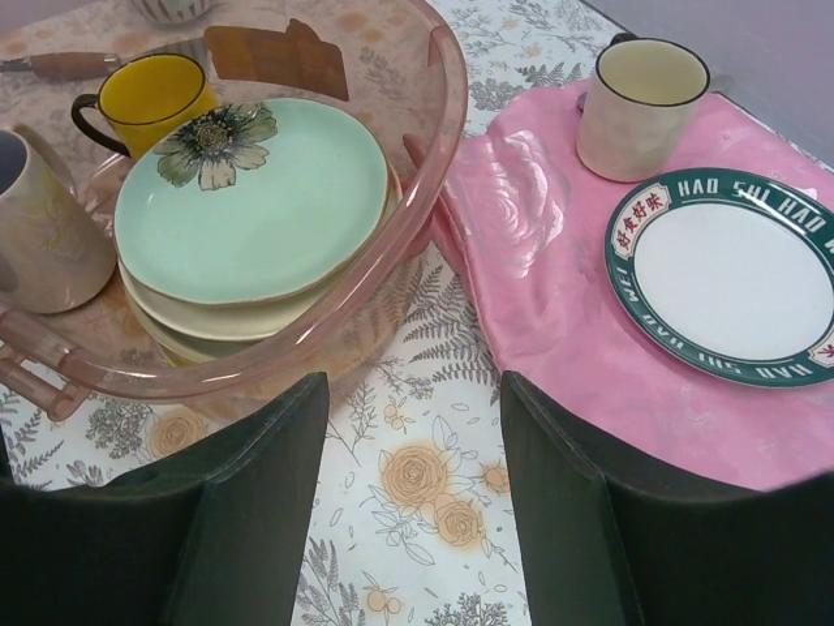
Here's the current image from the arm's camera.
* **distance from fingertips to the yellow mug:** 41.7 cm.
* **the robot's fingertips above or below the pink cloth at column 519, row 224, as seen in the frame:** Below.
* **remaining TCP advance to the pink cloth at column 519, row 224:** 25.5 cm.
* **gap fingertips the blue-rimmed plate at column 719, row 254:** 36.2 cm.
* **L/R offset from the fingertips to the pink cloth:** Right by 8.5 cm.
